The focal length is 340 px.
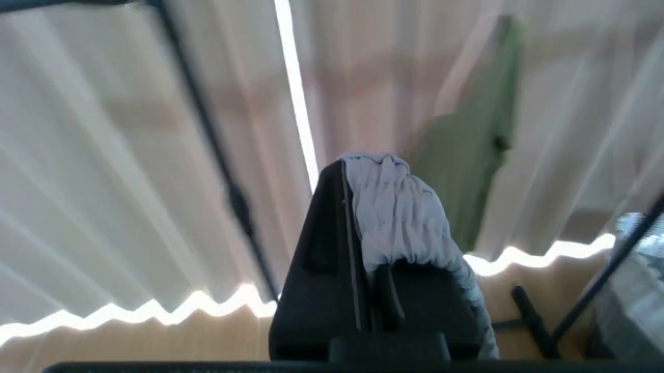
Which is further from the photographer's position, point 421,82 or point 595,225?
point 595,225

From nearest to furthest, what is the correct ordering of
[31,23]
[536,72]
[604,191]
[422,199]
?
[422,199]
[31,23]
[536,72]
[604,191]

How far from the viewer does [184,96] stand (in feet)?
2.263

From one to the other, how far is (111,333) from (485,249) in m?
1.395

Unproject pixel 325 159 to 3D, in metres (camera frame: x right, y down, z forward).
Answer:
(-0.006, -0.071, 0.840)

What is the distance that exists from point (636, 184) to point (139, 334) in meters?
1.755

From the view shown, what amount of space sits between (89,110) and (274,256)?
636 mm

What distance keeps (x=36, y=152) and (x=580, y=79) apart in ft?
4.074

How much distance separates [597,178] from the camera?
1018 millimetres

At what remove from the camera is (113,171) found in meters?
0.789

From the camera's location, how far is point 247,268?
1124 mm

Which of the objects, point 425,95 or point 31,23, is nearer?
point 31,23

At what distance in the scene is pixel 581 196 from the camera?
42.10 inches

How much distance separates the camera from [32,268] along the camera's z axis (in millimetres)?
996

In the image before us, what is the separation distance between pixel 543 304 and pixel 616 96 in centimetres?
72.8

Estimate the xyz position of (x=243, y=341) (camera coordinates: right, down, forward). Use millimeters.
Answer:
(-290, 532, 1150)

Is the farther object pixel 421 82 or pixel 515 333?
pixel 515 333

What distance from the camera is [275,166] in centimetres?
84.0

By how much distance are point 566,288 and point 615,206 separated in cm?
32.9

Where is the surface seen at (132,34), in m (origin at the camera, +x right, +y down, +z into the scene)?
(-0.348, -0.272, 0.593)

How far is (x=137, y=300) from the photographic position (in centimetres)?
117.5

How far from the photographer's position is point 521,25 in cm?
66.5

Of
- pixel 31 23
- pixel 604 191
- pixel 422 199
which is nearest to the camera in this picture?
pixel 422 199
